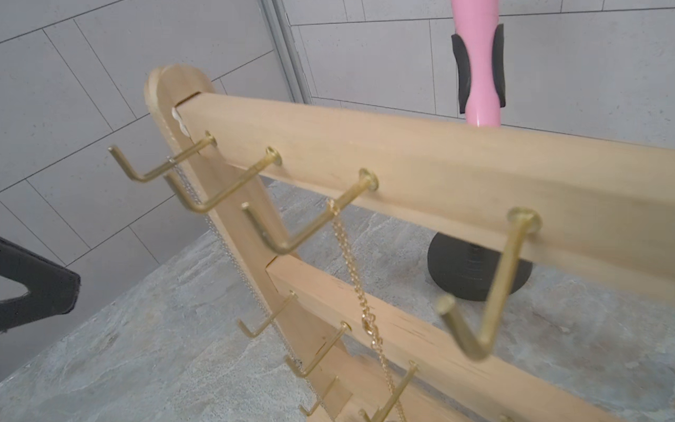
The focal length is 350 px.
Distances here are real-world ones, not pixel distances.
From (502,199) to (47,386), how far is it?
1.926 ft

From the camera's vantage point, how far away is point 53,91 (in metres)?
0.52

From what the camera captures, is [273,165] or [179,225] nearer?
[273,165]

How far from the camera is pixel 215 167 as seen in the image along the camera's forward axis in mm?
167

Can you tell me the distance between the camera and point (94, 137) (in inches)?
21.89

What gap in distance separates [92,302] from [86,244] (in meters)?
0.10

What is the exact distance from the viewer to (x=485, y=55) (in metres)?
0.26

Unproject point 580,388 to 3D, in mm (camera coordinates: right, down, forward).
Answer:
(204, 139, 271)

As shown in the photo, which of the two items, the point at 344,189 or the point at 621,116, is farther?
the point at 621,116

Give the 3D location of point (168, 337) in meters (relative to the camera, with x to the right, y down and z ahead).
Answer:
(-0.212, 0.151, 0.457)

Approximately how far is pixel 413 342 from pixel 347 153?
8.8 centimetres

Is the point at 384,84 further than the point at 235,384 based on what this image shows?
Yes

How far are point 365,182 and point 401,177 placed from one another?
0.01 metres

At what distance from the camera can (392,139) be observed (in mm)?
87

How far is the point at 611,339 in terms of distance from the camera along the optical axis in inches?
11.49

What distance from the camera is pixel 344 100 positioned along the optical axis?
675 millimetres

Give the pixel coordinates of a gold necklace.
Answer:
(366,307)

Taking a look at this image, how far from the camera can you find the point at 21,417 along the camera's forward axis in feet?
1.41
